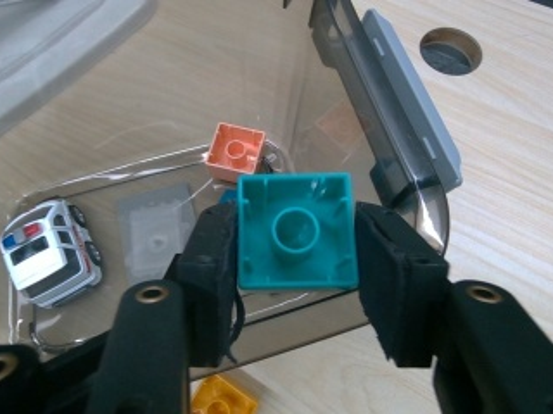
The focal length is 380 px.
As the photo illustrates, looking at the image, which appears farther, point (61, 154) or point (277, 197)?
point (61, 154)

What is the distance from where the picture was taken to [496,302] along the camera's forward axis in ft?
0.22

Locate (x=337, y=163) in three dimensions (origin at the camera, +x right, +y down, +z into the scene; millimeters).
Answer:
(29, -21, 181)

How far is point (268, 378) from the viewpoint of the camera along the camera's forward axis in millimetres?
217

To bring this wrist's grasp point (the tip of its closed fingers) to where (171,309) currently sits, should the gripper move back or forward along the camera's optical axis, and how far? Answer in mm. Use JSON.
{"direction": "back", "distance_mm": 48}

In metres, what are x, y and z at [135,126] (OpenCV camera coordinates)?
(-0.105, -0.060, 0.275)

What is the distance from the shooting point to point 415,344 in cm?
7.6

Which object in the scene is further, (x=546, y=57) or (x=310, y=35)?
(x=546, y=57)

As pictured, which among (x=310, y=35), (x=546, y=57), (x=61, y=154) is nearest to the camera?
(x=310, y=35)

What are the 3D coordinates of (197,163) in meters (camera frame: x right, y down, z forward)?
(-0.056, -0.031, 0.264)

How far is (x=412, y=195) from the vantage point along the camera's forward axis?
122 millimetres

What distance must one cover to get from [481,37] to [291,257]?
313mm

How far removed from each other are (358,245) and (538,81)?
293mm

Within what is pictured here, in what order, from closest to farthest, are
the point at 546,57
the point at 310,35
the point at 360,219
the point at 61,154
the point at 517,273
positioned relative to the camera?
the point at 360,219, the point at 310,35, the point at 517,273, the point at 61,154, the point at 546,57

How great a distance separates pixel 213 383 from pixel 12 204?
18.6 centimetres

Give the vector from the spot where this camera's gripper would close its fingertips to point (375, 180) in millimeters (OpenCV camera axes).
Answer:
(33, -19, 33)

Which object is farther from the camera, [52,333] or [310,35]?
[52,333]

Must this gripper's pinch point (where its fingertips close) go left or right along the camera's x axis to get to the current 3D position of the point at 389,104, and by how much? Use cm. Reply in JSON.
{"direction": "right", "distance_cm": 3.6}

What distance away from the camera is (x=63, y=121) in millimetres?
277

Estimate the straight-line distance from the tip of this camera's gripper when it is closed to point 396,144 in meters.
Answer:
0.05

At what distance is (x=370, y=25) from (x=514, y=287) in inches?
7.27

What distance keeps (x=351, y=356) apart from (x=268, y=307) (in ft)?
0.18

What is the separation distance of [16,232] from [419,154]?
0.21 meters

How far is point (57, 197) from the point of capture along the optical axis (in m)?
0.25

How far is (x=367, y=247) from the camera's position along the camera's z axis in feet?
0.29

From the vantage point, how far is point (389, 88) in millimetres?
138

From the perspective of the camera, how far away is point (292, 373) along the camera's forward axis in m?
0.22
